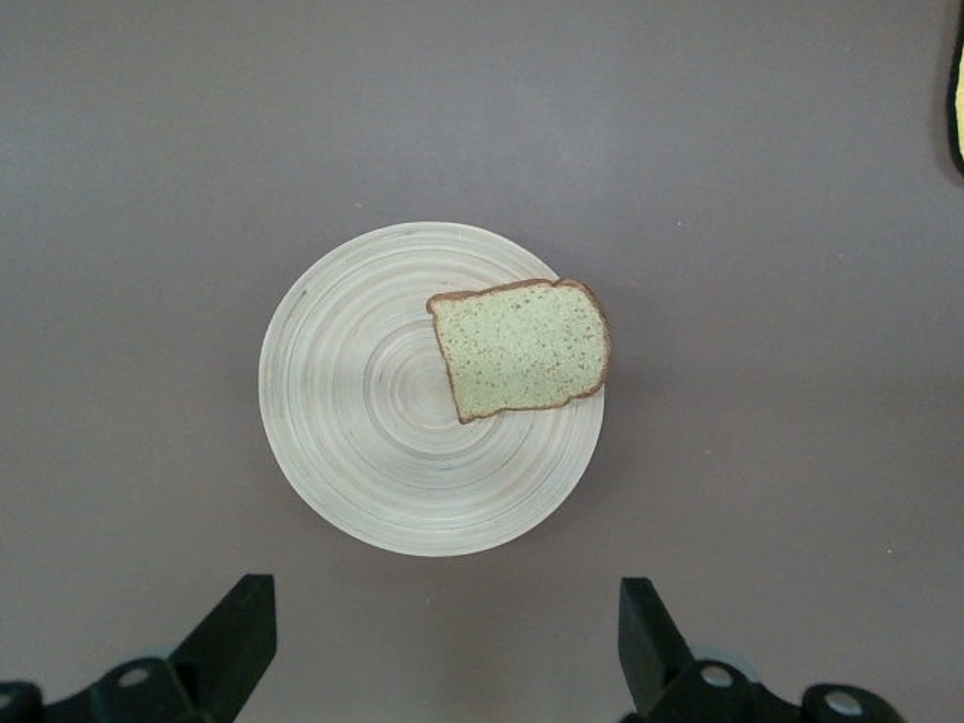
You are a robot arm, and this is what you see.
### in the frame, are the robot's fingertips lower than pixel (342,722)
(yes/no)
No

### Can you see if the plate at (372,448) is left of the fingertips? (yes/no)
Yes

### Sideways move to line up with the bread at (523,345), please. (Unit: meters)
0.040m to the right

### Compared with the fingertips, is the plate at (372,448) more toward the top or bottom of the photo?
Top

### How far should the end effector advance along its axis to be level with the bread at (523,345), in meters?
Roughly 0.331m

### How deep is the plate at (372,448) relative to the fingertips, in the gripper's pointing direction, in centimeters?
Roughly 37.8cm

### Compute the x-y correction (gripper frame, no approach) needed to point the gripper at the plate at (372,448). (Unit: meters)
0.097m to the left and 0.046m down

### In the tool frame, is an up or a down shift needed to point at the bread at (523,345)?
Up

